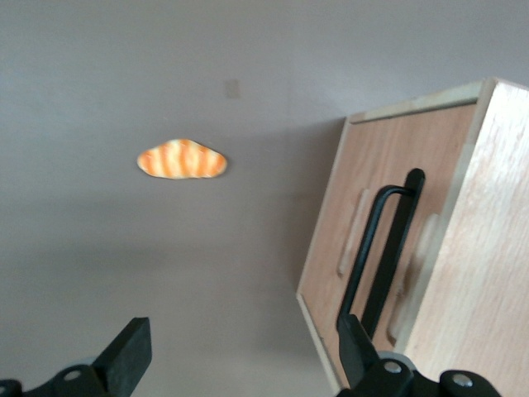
Input: Would shifting the orange-striped bread roll near (178,159) to the left, in the camera's view, reduce its clearance from the handle near (410,192)?
Output: No.
Input: From the camera's view, to catch the handle near (410,192) before it topples sideways into the orange-striped bread roll near (178,159), put the support on its right or left side?
Output: Left.
